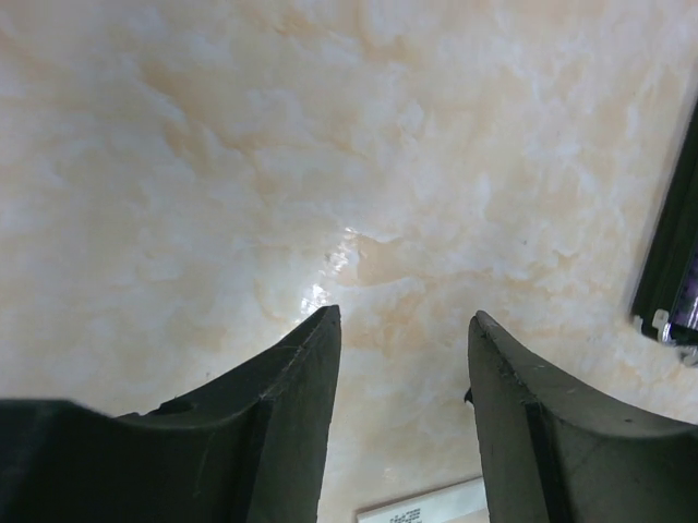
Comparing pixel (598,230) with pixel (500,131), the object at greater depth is pixel (598,230).
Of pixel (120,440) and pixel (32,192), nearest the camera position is pixel (120,440).
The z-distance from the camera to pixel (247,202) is 231 millimeters.
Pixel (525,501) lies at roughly 75 millimeters from the camera.
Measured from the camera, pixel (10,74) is 187 millimeters away.
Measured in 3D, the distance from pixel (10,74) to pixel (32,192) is 44 millimeters.
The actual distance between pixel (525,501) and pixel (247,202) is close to 187 millimeters.
